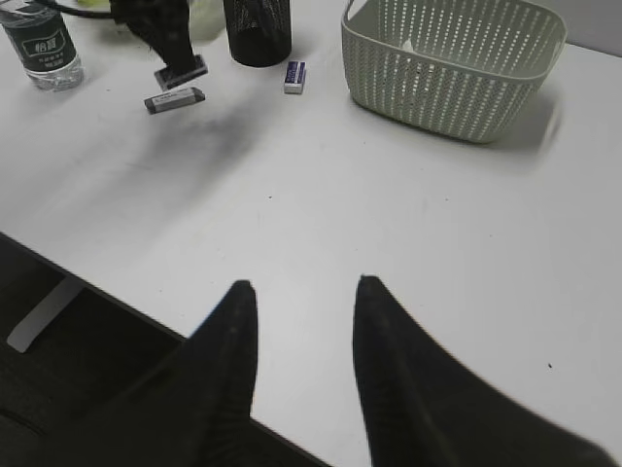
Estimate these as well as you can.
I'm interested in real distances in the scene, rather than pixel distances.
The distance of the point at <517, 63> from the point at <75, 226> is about 19 in.
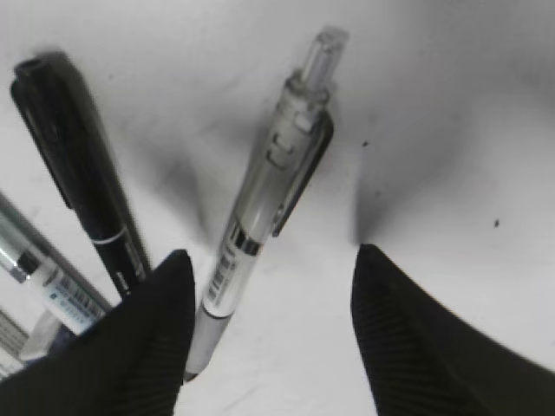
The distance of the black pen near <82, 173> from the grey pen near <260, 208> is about 2 in.
